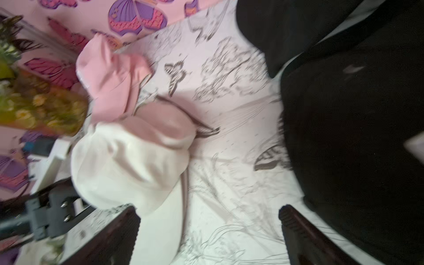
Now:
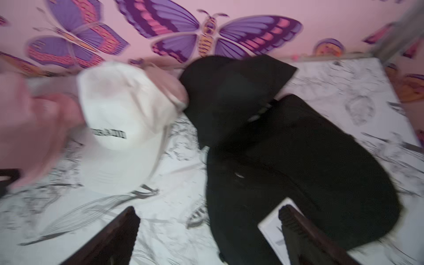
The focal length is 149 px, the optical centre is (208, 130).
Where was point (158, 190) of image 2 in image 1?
[219, 129]
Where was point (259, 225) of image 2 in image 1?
[407, 144]
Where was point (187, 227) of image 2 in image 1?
[255, 168]
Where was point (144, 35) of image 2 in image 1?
out of view
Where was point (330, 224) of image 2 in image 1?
out of view
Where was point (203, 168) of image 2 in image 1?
[277, 101]
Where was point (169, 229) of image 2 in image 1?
[233, 170]
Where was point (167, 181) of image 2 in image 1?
[229, 120]
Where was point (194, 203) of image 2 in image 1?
[263, 143]
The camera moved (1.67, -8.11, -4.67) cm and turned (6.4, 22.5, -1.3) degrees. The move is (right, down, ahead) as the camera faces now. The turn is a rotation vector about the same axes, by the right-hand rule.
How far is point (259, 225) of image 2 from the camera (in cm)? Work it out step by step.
Same point in image 1: (407, 144)
Lens distortion: small, but non-square pixels can throw off triangulation
Depth by eye ≈ 17.3 cm
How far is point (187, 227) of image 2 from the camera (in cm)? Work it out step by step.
Same point in image 1: (255, 168)
Lens distortion: small, but non-square pixels can throw off triangulation
Depth by eye ≈ 25.3 cm
